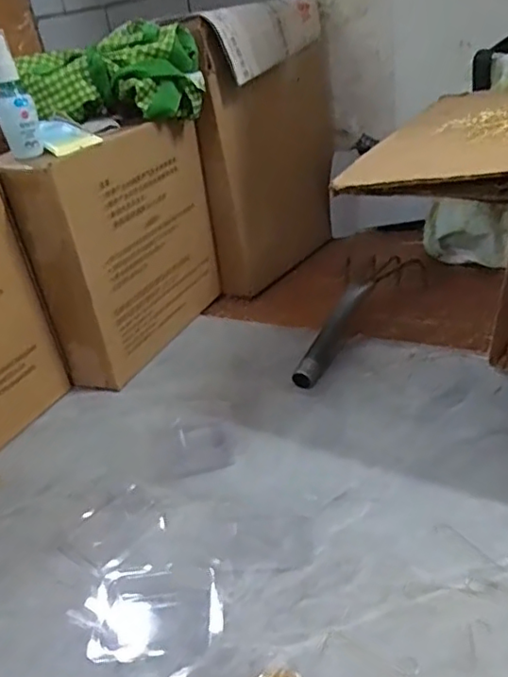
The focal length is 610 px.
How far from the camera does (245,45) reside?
2.633 ft

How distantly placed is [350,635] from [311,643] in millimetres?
28

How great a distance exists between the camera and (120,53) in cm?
72.9

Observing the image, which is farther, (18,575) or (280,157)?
(280,157)

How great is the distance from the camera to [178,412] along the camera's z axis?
656 mm

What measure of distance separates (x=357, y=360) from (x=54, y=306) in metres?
0.360

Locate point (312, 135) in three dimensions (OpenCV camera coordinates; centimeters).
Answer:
(10.1, -35.3, 106.1)

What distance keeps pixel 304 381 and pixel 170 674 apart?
0.344 metres

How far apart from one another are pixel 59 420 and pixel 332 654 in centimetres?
42.1

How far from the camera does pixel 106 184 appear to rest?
678 millimetres

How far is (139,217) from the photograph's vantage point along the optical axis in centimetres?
73.9

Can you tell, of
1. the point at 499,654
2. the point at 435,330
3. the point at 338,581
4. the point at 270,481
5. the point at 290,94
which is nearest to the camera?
the point at 499,654

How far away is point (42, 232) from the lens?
0.657m

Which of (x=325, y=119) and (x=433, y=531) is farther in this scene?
(x=325, y=119)

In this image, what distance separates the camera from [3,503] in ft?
1.911

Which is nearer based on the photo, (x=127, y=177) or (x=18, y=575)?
(x=18, y=575)

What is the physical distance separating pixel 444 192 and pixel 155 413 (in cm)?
37.2

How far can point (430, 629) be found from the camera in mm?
407

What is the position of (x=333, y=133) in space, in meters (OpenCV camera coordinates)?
(0.149, -0.384, 1.144)

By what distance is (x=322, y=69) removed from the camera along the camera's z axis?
1.070 meters

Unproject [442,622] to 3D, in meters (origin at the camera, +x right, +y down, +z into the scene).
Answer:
(0.128, 0.193, 0.408)

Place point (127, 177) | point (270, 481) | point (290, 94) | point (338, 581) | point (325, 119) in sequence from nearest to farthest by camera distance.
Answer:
1. point (338, 581)
2. point (270, 481)
3. point (127, 177)
4. point (290, 94)
5. point (325, 119)

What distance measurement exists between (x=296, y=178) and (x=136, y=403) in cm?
51.3
